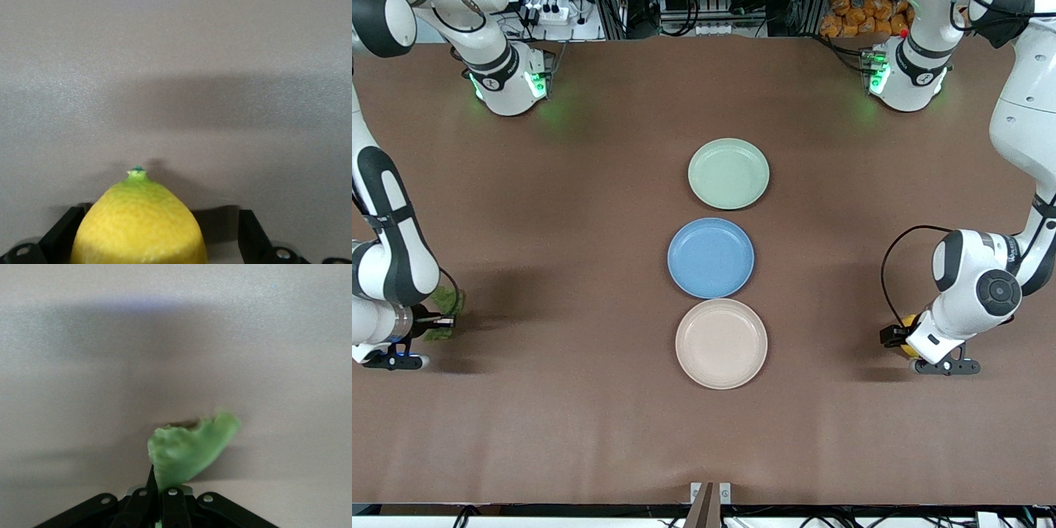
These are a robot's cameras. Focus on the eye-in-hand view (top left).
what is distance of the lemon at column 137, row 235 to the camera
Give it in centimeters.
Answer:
Roughly 10 cm from the viewpoint.
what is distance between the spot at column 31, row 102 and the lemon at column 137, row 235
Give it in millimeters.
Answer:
About 92 mm.
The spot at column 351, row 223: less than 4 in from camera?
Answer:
No.
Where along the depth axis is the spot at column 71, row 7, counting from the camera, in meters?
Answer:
It's about 0.14 m away.
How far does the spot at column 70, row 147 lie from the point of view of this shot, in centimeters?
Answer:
Depth: 14 cm.
